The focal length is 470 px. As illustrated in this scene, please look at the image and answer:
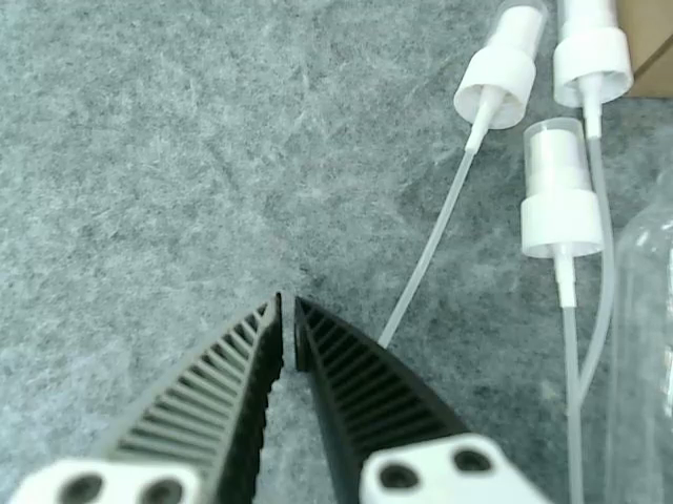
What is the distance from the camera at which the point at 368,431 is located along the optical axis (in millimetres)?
86

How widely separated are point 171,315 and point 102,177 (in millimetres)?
56

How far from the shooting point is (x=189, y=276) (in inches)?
6.20

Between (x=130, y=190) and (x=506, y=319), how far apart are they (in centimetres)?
13.2

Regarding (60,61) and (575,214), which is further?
(60,61)

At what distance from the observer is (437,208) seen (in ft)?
0.511

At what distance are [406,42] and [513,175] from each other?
0.061 m

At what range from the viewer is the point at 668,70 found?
0.145 metres

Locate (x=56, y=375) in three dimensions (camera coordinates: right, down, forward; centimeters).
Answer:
(-9.0, 3.9, 15.4)

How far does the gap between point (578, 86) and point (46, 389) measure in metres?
0.195

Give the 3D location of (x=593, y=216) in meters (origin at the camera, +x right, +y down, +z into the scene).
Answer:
(0.072, -0.011, 0.132)

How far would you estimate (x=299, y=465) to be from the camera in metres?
0.140

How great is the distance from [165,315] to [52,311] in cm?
3.9

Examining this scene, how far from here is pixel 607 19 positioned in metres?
0.148

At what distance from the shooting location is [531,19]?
0.512ft

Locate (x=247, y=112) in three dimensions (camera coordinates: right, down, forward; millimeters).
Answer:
(-31, -51, 168)

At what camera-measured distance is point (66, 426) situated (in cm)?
15.0

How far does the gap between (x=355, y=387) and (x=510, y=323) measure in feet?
0.231

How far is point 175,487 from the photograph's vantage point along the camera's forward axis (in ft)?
0.229
